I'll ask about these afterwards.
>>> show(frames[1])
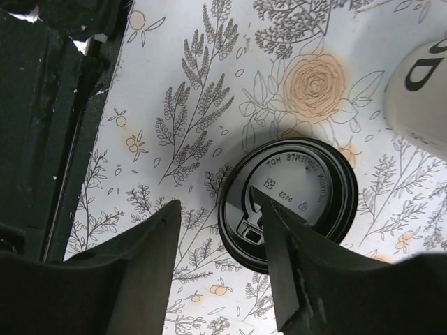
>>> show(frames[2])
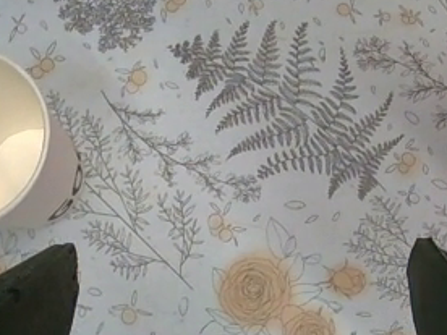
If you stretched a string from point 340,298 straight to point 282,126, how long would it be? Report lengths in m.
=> 0.111 m.
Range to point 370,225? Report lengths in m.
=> 0.385 m.
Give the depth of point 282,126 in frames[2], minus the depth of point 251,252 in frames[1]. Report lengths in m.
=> 0.215 m.
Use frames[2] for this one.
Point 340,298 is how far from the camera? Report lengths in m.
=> 0.378 m.
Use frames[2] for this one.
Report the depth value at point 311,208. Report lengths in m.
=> 0.389 m.
